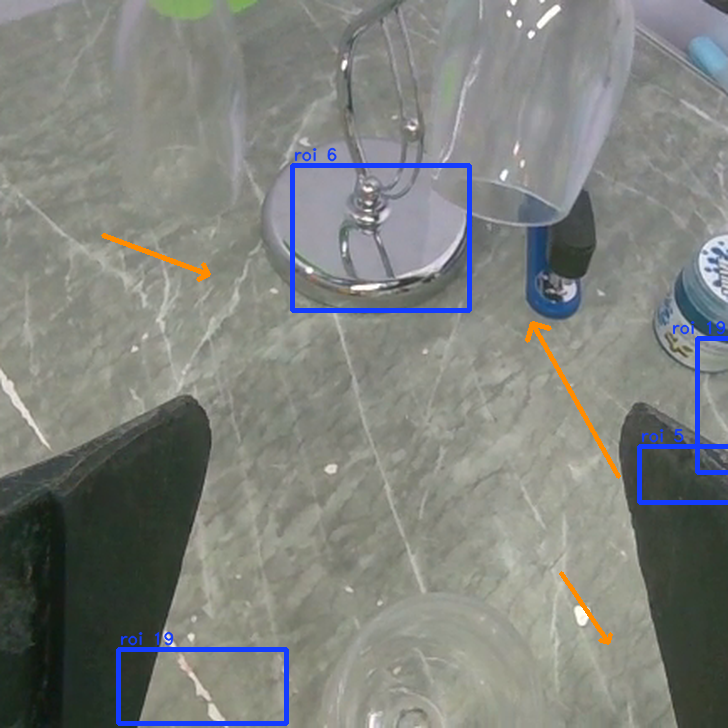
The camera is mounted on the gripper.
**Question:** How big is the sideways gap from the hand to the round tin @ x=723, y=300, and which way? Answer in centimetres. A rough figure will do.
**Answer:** Relative to the jaws, the side-to-side position of the round tin @ x=723, y=300 is 17 cm to the right.

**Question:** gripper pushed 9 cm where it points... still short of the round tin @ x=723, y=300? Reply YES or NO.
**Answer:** YES.

